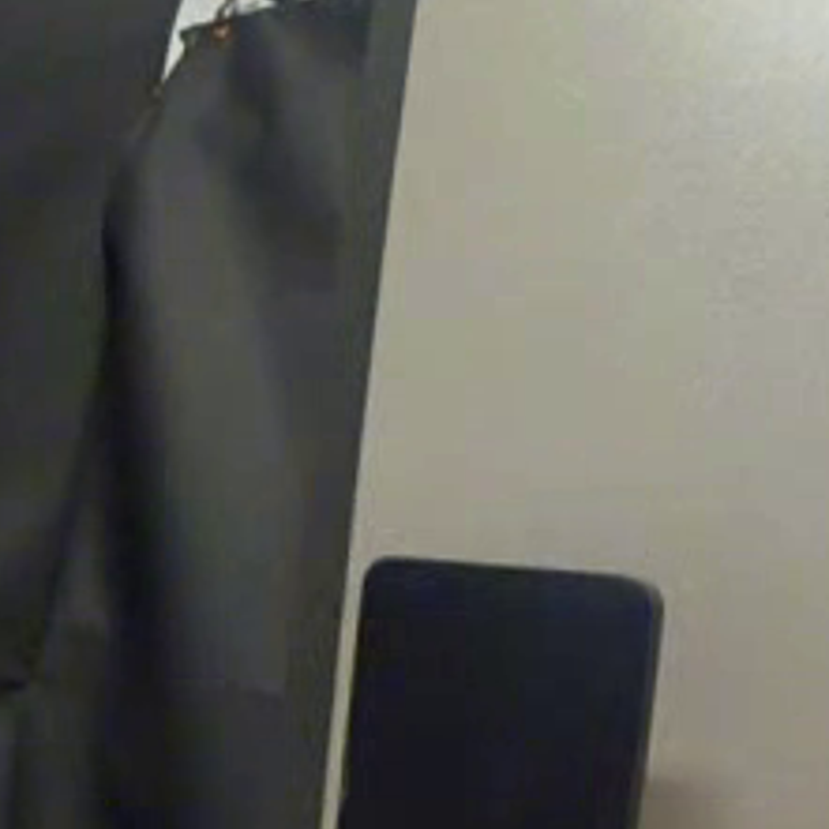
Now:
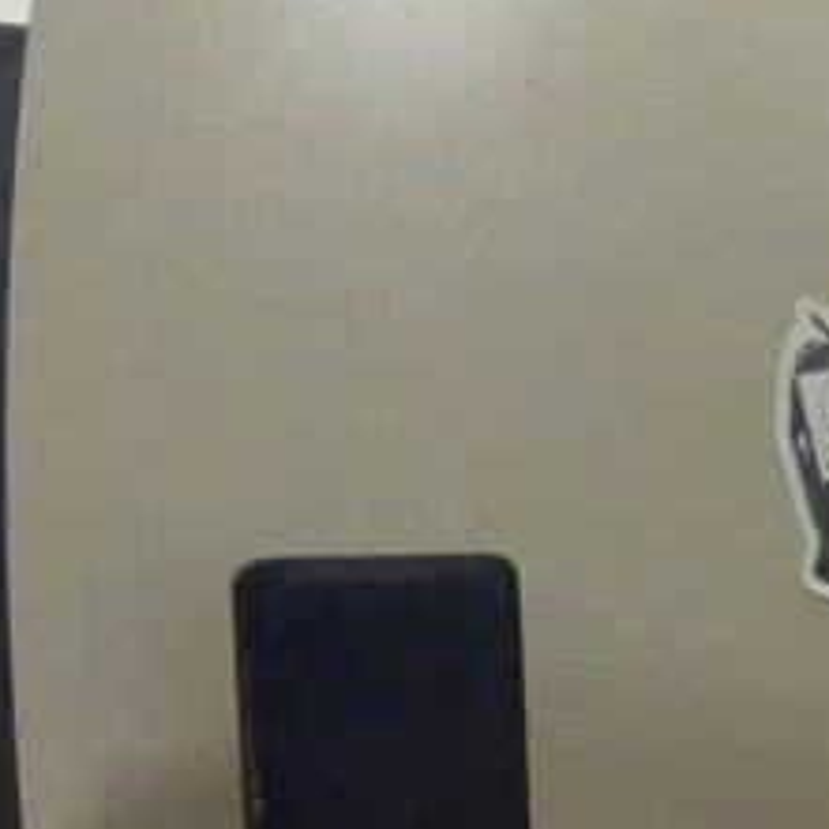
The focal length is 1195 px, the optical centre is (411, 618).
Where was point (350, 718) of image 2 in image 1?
moved
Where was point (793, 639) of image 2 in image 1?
moved
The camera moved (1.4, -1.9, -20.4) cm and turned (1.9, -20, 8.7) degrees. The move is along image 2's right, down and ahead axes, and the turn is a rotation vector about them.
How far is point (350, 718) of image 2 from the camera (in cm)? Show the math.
Match in image 1: it moved, so can't triangulate
Depth ≈ 12.1 cm
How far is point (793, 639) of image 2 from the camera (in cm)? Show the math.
Match in image 1: it moved, so can't triangulate
Depth ≈ 17.4 cm
